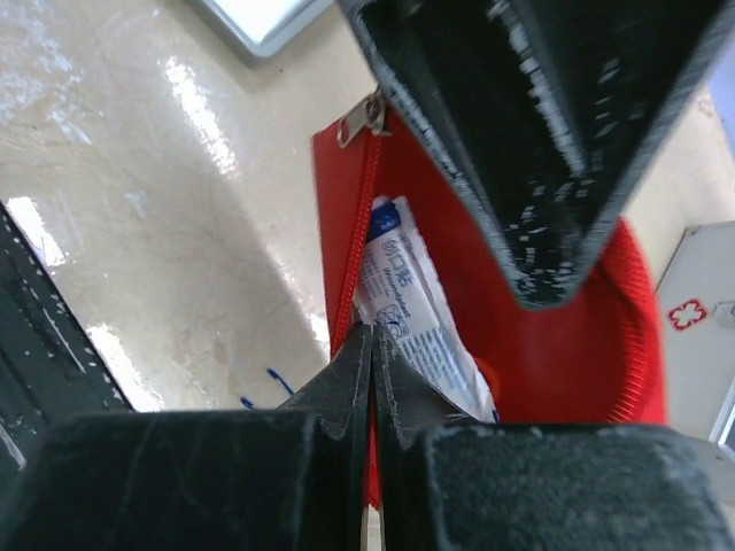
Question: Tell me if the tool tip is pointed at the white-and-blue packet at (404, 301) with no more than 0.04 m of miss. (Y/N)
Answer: Y

